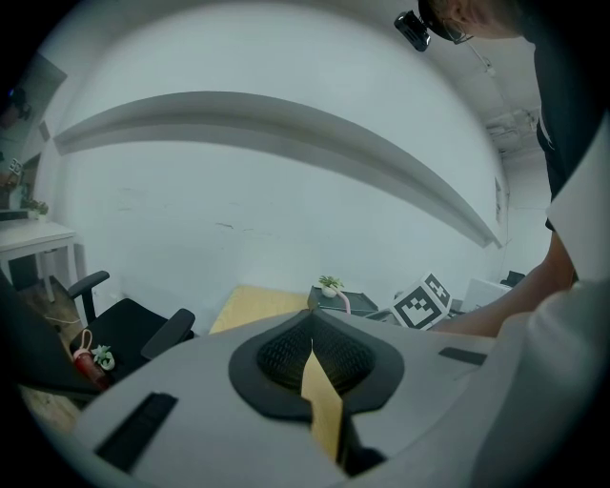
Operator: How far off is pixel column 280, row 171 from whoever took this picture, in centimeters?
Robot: The depth is 58.1 centimeters.
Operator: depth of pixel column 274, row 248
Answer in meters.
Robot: 0.619 meters.
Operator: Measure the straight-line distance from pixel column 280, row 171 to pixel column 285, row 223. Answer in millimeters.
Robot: Somewhere around 231 millimeters.
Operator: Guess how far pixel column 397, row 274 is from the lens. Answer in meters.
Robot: Depth: 0.804 meters.
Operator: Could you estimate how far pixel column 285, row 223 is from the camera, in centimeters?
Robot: The camera is 61.5 centimeters from pixel column 285, row 223.
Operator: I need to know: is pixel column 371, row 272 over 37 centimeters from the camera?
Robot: Yes.
